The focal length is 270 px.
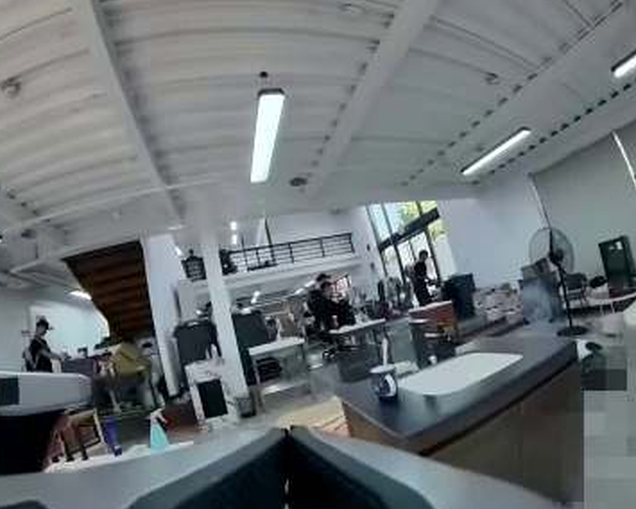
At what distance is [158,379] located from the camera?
3.097 m

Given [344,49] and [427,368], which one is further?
[344,49]

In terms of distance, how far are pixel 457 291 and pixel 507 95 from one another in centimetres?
355.5

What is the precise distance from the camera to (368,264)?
5268 millimetres

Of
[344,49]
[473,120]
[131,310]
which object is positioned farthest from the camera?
[131,310]

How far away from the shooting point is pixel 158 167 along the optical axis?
99.08 inches

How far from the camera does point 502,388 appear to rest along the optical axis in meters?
0.595

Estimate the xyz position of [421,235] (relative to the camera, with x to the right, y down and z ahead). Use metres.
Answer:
(2.020, -0.394, 5.178)

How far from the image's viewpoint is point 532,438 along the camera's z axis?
597 millimetres

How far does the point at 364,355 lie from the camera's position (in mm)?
3748

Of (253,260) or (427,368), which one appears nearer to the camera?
(427,368)

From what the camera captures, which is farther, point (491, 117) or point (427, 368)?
point (491, 117)

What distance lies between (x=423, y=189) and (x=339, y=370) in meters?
3.437

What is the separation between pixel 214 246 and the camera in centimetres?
352.8

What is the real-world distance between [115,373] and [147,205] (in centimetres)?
224.2

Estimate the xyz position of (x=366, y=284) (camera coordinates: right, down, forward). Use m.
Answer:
(0.945, 0.562, 5.208)

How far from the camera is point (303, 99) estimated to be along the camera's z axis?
91.84 inches

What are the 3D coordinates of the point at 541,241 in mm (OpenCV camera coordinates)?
(3095, -280, 3233)

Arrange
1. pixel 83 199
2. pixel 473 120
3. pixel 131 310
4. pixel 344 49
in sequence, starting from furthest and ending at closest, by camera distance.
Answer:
pixel 131 310 → pixel 473 120 → pixel 83 199 → pixel 344 49

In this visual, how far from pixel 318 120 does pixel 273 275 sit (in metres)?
2.855

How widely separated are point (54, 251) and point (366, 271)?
5194 millimetres

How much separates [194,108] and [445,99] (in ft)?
8.158

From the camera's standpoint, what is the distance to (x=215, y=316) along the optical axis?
10.648ft
